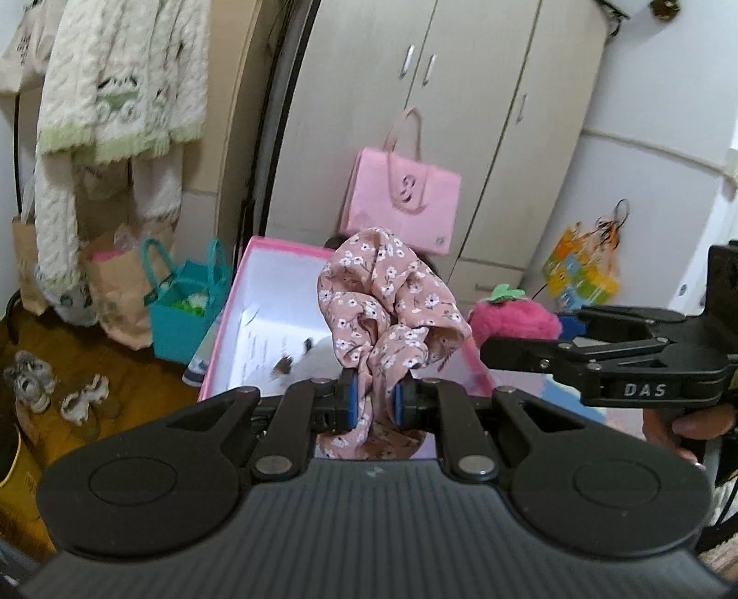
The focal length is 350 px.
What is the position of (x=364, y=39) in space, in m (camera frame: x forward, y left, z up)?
(0.772, 0.014, 0.729)

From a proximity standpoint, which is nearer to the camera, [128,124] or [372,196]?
[128,124]

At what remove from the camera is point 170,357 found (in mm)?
882

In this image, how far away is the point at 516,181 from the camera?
1101 mm

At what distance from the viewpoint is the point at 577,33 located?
2.584 feet

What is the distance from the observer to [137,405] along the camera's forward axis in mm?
880

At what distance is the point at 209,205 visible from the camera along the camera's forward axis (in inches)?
41.81

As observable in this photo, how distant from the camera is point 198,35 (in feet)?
2.095

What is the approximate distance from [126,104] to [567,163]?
1412 millimetres

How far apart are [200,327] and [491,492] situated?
0.915 m

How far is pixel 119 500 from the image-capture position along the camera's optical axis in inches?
1.63

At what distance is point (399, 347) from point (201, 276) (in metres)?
1.046

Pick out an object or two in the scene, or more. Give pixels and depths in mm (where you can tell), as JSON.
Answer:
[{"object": "open pink box", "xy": [276, 249], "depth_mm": 351}, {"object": "pink tote bag", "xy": [401, 203], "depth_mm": 952}, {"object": "teal bag", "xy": [184, 308]}, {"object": "white plush toy", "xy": [313, 355]}, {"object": "pink floral scrunchie", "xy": [387, 300], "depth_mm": 149}]

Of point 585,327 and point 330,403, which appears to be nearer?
point 330,403

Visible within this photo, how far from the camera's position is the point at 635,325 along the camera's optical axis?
177 millimetres

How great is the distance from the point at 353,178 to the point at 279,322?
2.161 ft

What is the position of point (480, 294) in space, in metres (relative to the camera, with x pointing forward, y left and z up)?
(1.357, -0.455, 0.018)
